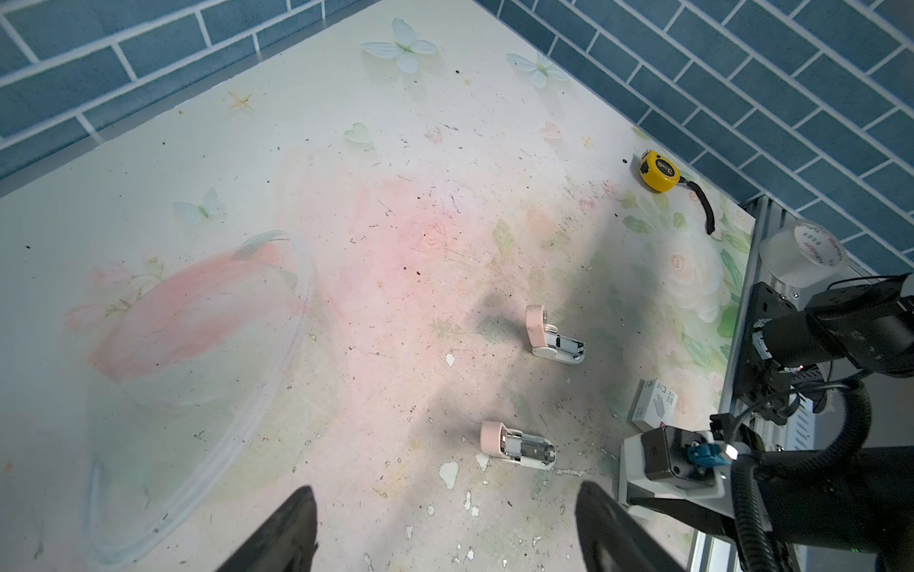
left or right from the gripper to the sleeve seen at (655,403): Right.
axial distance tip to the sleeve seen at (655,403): 8.4 inches.
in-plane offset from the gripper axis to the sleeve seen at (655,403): 9.4 inches right; 6.2 inches down.
